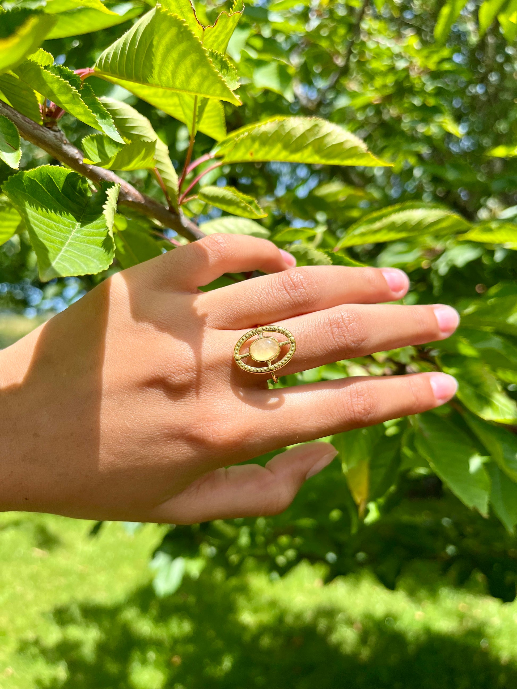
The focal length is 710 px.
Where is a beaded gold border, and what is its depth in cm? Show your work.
Position in the image: (272, 365)
Endpoints: (234, 359), (293, 339)
Size in the image = sqrt((293 - 234)^2 + (359 - 339)^2) = 62 px
Actual size: about 2.3 cm
Distance from the camera = focal length * actual size / size in the image = 710 * 2.3 / 62 = 26.3 cm
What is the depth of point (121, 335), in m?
0.262
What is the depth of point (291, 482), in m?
0.298
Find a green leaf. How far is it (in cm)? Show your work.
Position in the image: (295, 144)
Endpoints: (216, 144), (389, 163)
Size in the image = sqrt((389 - 216)^2 + (163 - 144)^2) = 174 px
Actual size: about 6.7 cm
Distance from the camera = focal length * actual size / size in the image = 710 * 6.7 / 174 = 27.3 cm
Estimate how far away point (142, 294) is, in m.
0.262
